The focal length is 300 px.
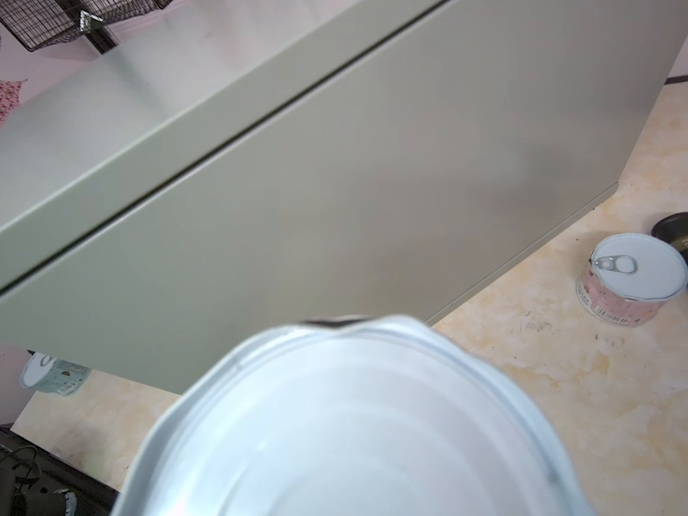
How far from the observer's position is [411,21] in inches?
5.70

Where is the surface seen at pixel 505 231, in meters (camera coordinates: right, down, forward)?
(0.182, -0.029, 0.333)

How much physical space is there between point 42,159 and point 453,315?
1.313ft

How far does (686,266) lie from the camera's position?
282 mm

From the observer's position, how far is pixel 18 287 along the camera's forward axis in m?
0.14

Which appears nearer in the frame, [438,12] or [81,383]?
[438,12]

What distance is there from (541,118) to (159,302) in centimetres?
30.4

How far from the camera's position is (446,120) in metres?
0.19

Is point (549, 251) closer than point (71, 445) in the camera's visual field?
Yes

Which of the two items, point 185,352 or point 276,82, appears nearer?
point 276,82

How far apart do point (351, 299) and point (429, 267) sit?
0.292 ft

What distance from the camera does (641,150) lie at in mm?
423

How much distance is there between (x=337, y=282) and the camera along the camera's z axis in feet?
0.82

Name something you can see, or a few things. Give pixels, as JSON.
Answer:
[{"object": "short silver metal can", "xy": [352, 437]}]

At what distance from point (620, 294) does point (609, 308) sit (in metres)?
0.03

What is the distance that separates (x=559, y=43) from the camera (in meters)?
0.20

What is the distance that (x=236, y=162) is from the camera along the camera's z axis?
151 mm

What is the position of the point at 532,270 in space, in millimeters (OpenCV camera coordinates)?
(248, 15, 391)
